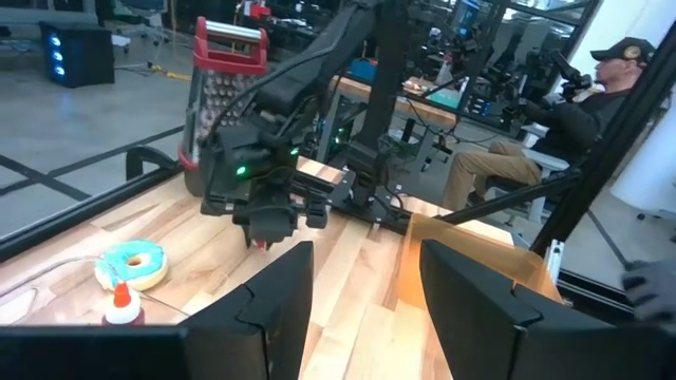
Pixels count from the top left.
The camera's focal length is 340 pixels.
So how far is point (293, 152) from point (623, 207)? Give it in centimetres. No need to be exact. Roughly 481cm.
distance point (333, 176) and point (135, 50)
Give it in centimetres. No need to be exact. Roughly 510cm.
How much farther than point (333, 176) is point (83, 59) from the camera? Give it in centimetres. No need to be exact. Roughly 226cm.
